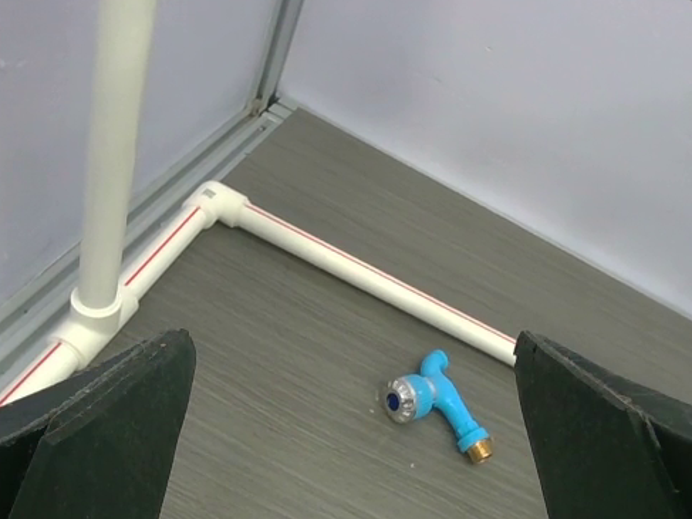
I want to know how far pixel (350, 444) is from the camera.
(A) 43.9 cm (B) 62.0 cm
A
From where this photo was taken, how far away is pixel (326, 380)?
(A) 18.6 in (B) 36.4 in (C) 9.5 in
A
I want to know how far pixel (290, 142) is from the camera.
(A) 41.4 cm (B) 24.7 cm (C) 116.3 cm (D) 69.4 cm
D
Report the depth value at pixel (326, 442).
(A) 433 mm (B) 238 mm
A
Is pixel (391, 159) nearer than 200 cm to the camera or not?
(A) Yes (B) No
A
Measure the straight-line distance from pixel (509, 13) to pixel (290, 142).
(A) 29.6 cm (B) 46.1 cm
A
